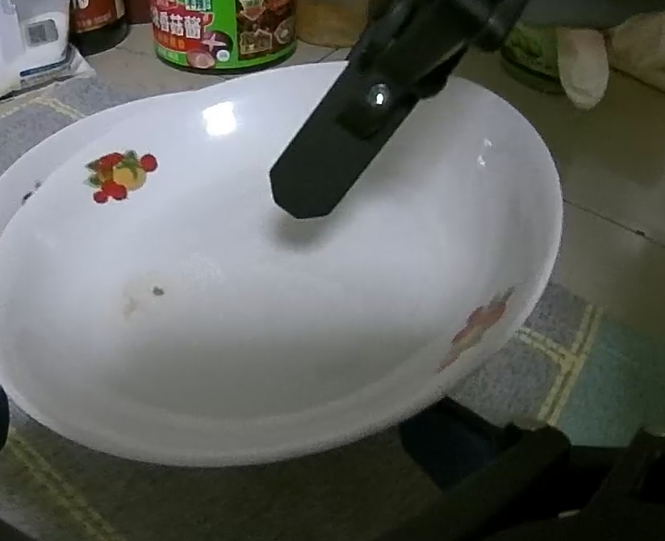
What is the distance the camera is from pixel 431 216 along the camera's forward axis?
184mm

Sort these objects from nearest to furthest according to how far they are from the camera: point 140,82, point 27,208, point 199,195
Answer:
1. point 27,208
2. point 199,195
3. point 140,82

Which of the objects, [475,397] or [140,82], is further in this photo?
[140,82]

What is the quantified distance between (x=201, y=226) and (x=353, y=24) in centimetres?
24.0

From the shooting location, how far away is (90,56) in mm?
367

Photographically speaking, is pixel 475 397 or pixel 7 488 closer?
pixel 7 488

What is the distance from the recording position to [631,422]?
7.51 inches

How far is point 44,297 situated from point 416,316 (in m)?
0.11

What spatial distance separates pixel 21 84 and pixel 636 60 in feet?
1.06

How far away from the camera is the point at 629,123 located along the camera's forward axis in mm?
353

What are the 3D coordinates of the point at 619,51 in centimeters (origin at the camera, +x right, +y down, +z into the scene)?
(9.8, -6.9, 17.4)

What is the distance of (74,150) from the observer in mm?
204

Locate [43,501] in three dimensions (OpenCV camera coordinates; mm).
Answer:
(-81, 69, 151)

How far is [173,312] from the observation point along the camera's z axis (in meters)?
0.17

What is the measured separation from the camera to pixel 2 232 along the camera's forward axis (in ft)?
0.55

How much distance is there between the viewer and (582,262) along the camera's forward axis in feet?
0.82

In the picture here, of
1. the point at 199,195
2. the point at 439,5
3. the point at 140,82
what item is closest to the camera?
the point at 439,5

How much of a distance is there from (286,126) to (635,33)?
0.442 ft

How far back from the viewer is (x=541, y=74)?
357mm

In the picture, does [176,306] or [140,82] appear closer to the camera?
[176,306]

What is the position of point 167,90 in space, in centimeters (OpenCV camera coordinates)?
(-9.5, -10.6, 33.2)

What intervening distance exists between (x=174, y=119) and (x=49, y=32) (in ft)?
0.52

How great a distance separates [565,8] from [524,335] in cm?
11.5
